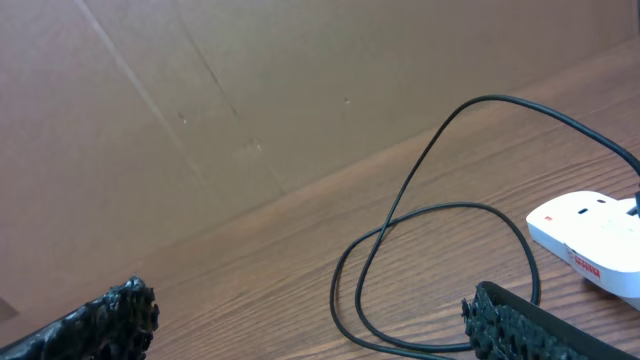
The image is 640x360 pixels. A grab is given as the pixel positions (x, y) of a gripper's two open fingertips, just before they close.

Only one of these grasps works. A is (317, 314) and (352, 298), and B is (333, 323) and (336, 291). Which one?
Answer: A

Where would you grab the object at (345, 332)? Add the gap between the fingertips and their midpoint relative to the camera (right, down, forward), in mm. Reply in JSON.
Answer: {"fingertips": [[324, 311], [346, 301]], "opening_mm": 26, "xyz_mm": [19, 136, 342]}

